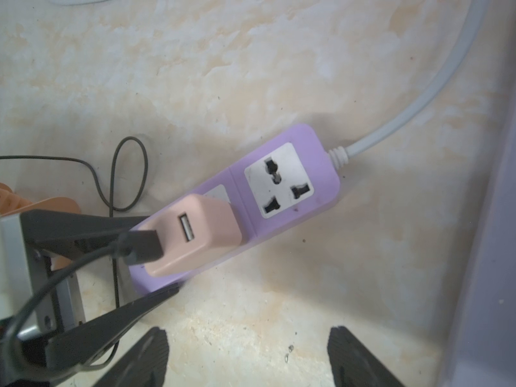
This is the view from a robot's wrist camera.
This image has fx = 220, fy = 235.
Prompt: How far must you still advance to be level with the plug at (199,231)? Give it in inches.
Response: 0.8 inches.

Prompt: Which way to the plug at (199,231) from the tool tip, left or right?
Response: Left.

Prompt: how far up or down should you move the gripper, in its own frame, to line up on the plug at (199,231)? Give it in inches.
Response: 1.3 inches up.

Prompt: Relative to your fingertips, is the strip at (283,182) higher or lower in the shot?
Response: Higher.

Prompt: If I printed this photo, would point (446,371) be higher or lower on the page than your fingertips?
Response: Lower.

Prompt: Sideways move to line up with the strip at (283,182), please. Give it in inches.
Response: 0.8 inches right.

